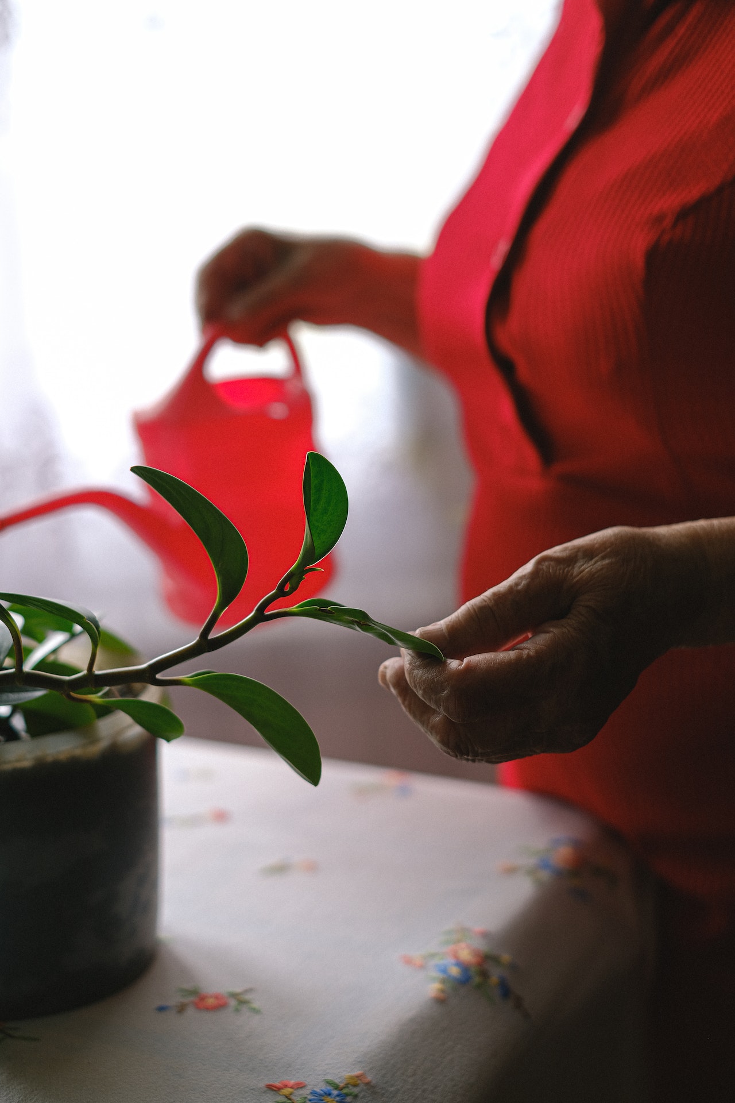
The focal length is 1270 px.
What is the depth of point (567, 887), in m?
0.79
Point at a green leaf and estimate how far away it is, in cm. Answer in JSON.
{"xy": [206, 532], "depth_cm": 55.7}
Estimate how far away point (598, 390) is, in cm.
78.8
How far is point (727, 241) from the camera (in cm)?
70.2
